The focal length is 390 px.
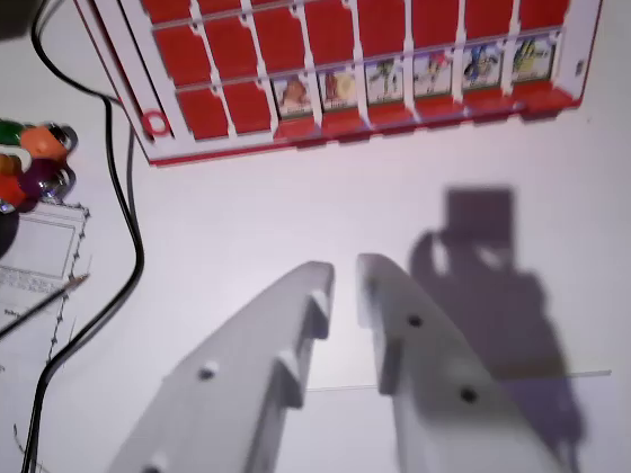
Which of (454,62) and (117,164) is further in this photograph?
(117,164)

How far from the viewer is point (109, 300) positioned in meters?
0.295

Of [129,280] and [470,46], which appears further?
[129,280]

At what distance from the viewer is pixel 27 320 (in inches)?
11.80

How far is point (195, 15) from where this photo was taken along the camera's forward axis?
0.233 m

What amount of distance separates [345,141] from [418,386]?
9.69 inches

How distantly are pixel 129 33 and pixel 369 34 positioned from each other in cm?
14.9

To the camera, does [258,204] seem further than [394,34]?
Yes

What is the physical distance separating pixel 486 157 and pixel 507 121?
31mm

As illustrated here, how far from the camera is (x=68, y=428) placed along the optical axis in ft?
0.938

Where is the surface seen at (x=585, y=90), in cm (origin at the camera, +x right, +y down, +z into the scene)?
(18.9, -10.3, 27.3)

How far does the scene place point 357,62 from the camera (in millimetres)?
251

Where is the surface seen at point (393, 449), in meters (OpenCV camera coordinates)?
(0.050, 0.138, 0.258)

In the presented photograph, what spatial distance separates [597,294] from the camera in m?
0.256

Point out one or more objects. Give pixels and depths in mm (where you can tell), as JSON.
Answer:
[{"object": "white counter", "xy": [287, 211], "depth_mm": 287}, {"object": "black cable", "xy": [139, 252]}, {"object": "pencil", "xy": [34, 310], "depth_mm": 300}]

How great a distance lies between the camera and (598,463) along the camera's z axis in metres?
0.242

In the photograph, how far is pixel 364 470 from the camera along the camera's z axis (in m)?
0.258

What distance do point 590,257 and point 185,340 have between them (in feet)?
0.926
